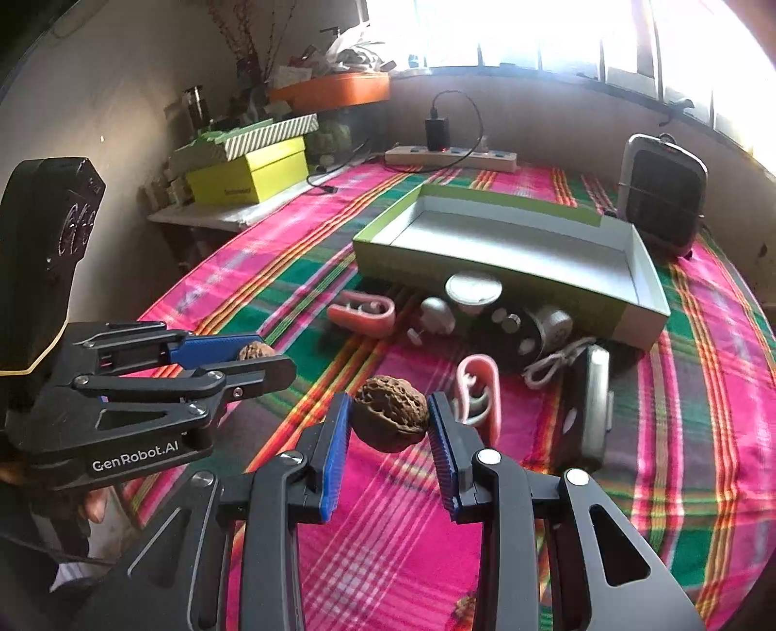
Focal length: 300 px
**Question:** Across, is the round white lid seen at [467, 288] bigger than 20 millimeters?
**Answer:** Yes.

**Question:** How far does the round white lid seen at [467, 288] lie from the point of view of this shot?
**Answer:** Close to 18 centimeters.

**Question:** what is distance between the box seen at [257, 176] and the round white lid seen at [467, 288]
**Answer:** Looks like 45 centimeters.

